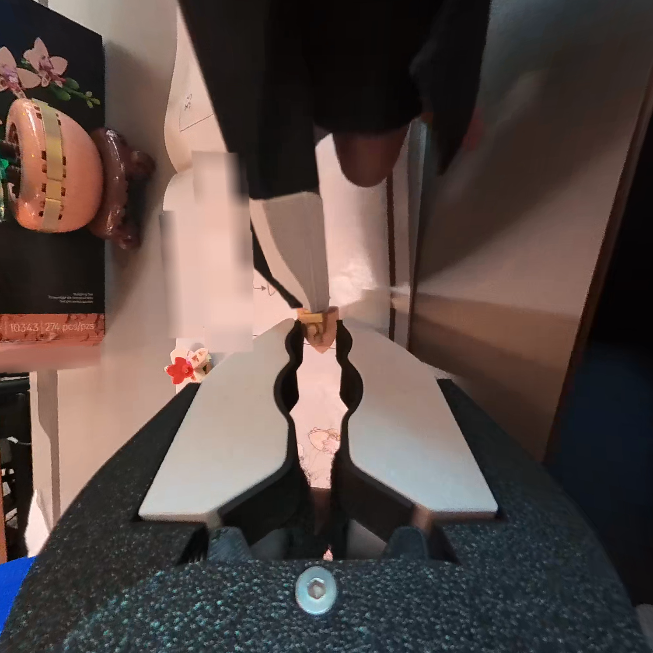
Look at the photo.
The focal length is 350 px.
depth from camera for the spot at pixel (543,436)
Answer in m. Leave out the unit. 0.104
What depth does the camera see the spot at pixel (71,291) at in m? Leave out the unit. 0.316
Which is farther away in this picture, the spot at pixel (647,285) or the spot at pixel (356,212)? spot at pixel (647,285)
So how far away from us is the spot at pixel (25,154) in this picture in m? Leave out the unit. 0.212
What is the distance between the camera and the spot at pixel (10,594) in m? Leave out the unit. 0.354
Calculate the distance from the spot at pixel (356,212) to the spot at pixel (543,436). Answer in m. Leave out the unit. 0.100
